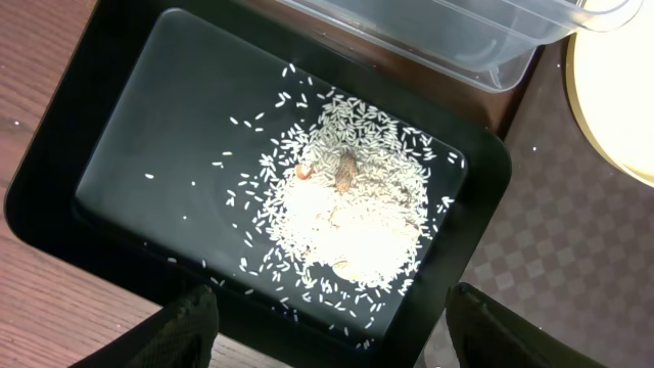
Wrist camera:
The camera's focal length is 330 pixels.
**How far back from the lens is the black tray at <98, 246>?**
22.9 centimeters

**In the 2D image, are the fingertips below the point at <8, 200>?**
Yes

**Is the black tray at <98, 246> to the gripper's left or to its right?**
Left

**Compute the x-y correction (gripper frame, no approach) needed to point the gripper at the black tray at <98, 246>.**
Left: 16.0 centimeters, then down: 6.8 centimeters

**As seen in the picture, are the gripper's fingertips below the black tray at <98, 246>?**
Yes

